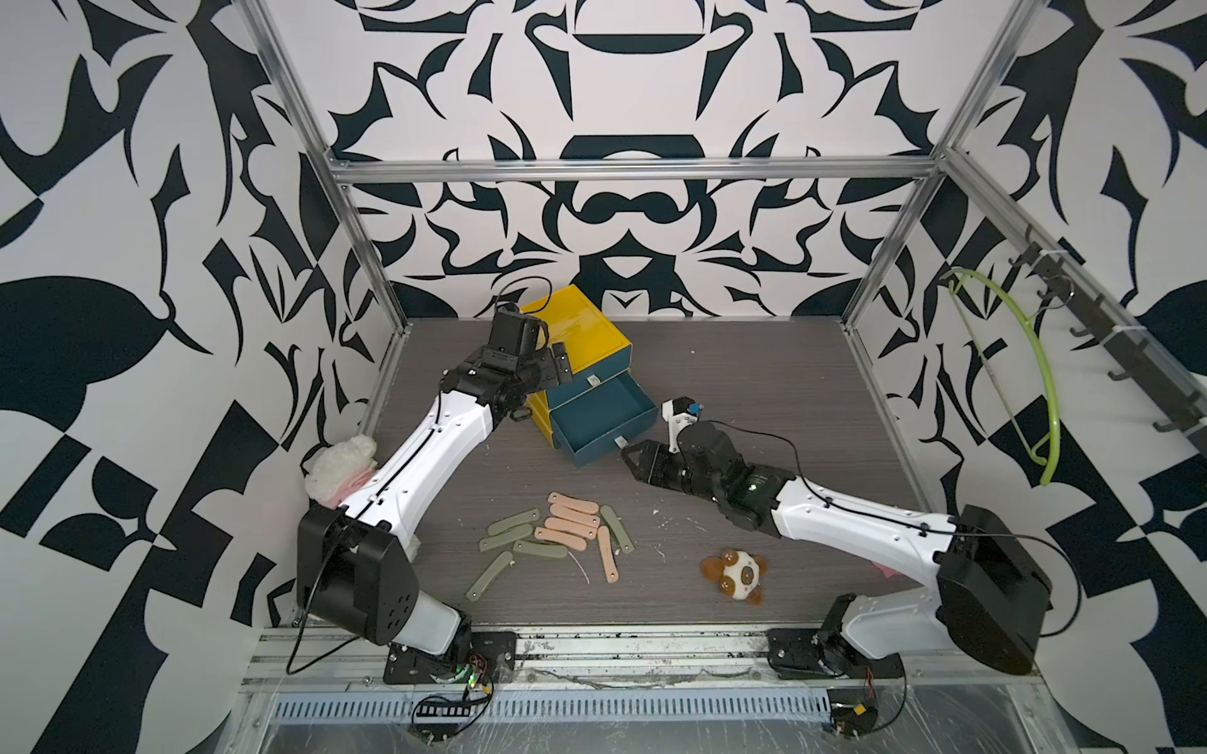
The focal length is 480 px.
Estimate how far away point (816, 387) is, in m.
1.156
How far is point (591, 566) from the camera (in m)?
0.852
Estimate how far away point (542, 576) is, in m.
0.844
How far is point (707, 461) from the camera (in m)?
0.632
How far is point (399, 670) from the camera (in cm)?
73.9
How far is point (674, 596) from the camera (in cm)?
81.8
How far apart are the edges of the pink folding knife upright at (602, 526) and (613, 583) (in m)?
0.098
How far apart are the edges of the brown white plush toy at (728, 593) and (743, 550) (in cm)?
7.5
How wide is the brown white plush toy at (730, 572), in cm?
10.2
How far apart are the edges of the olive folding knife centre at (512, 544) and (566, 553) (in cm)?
10.0
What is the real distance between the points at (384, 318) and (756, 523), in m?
1.031
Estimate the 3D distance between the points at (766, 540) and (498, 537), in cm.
49.2
